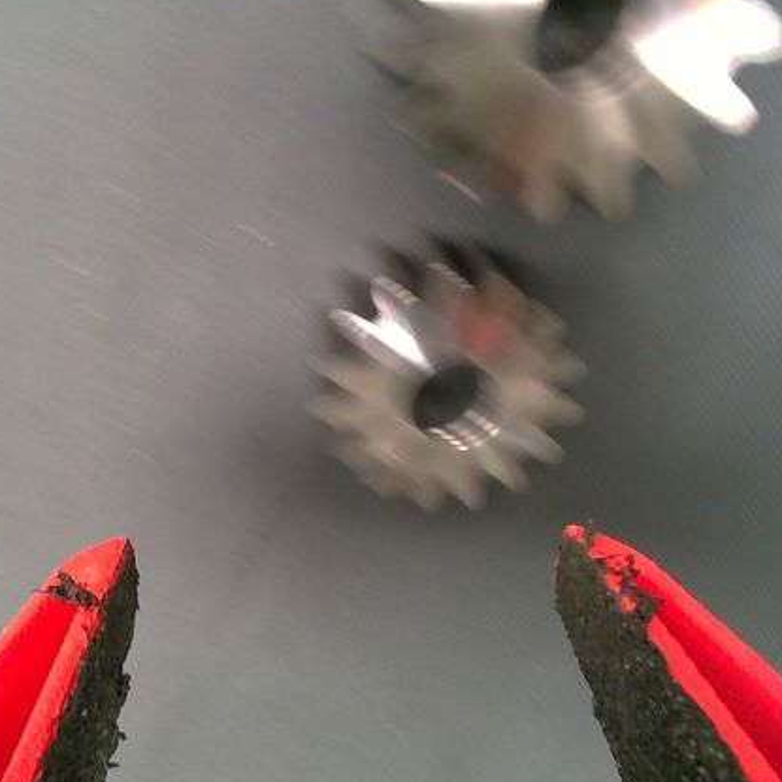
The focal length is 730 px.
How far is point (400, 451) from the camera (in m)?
0.117
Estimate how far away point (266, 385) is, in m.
0.139
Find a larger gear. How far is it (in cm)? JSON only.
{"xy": [566, 55], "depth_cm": 9.6}
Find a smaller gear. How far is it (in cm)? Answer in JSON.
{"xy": [449, 375], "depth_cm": 11.7}
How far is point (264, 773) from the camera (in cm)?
18.6
